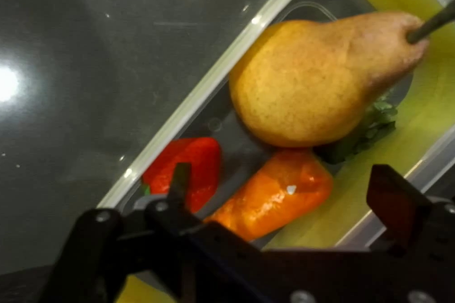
The maximum extent of the pear is roughly 0.082 m.
The pear is roughly 0.054 m across.
The range from the camera to the red vegetable @ (x=206, y=168) is 0.200 m.
The image puts the orange vegetable @ (x=276, y=195) at a depth of 0.185 m.
The Euclidean distance from the orange vegetable @ (x=276, y=195) to the red vegetable @ (x=206, y=168) measures 0.045 m.
